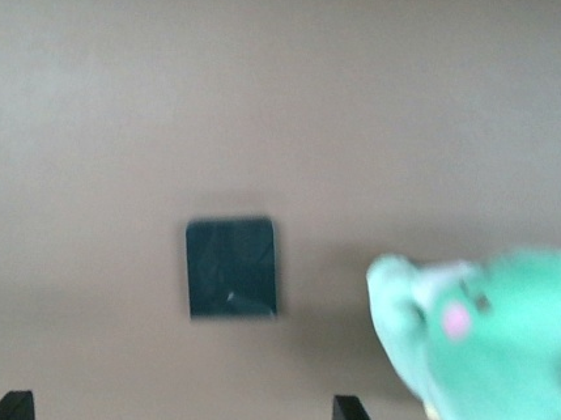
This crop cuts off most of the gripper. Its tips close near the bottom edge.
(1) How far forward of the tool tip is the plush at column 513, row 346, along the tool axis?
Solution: About 8.6 centimeters
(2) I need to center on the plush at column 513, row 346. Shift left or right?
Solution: Right
